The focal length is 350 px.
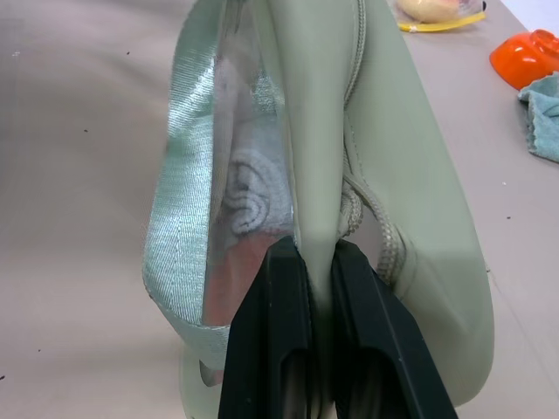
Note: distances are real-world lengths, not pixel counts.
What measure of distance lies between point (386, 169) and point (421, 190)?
12mm

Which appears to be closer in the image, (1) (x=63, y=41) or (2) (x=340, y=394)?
(2) (x=340, y=394)

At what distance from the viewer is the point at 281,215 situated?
0.143 metres

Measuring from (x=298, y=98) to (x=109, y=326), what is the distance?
165 mm

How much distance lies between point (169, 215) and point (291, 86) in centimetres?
6.8

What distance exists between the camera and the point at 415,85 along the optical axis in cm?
11.4

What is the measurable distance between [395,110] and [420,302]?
2.35 inches

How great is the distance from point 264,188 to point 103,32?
0.878 ft

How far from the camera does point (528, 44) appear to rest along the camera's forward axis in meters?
0.472

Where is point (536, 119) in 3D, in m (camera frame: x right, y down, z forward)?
(0.308, -0.106, 0.401)

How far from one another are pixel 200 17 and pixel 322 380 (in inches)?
6.58

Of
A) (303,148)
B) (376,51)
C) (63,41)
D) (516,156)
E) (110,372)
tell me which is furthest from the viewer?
(516,156)

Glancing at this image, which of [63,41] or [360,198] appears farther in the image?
[63,41]

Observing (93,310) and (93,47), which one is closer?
(93,310)

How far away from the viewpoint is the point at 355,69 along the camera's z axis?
0.362 ft

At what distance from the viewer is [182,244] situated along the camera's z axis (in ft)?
0.414

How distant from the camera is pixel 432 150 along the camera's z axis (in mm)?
106

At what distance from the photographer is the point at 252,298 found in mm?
69

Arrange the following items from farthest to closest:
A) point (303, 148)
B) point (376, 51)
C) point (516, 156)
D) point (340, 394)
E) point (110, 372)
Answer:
point (516, 156)
point (110, 372)
point (376, 51)
point (303, 148)
point (340, 394)

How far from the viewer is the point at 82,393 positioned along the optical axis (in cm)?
17.0

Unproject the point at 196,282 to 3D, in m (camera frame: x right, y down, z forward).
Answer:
(-0.027, 0.025, 0.119)

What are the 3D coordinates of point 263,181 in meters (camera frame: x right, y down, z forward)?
(-0.005, -0.012, 0.148)

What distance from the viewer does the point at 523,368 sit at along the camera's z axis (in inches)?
9.62
